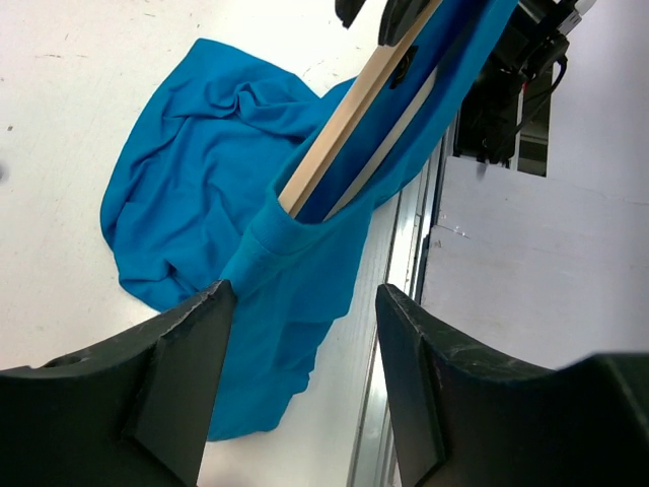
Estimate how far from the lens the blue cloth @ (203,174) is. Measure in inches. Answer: 18.0
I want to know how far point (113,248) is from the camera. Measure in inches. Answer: 17.1
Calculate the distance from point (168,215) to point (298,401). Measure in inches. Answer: 9.6
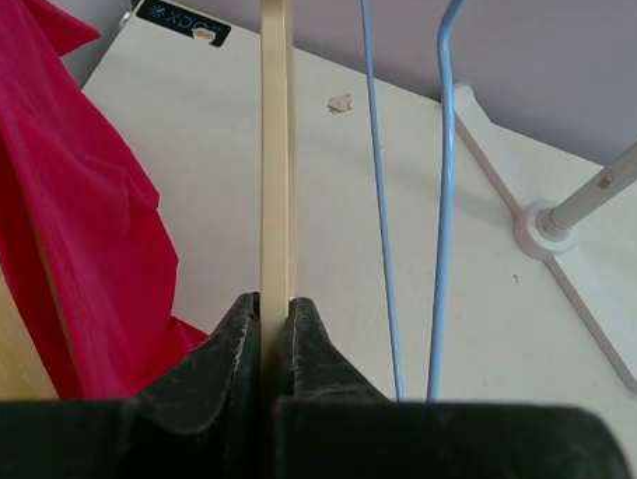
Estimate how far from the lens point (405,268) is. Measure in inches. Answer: 22.1
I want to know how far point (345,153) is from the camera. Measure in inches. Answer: 23.6
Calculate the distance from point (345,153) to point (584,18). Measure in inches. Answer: 10.0
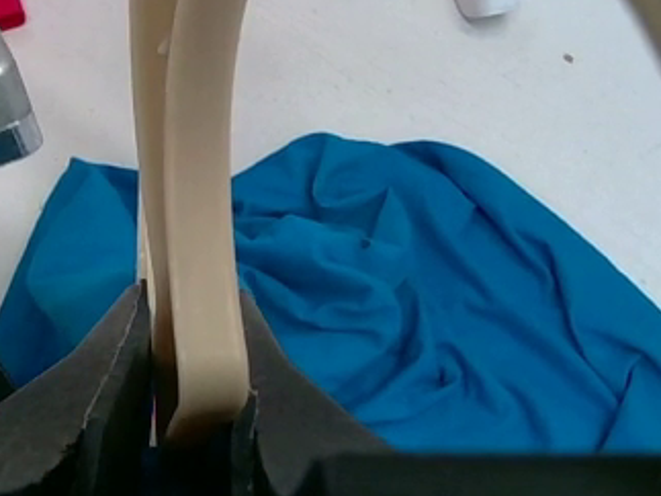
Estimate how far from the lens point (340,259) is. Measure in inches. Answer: 15.2
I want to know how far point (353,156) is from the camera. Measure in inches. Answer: 17.7
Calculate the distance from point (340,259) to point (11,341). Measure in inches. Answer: 6.6
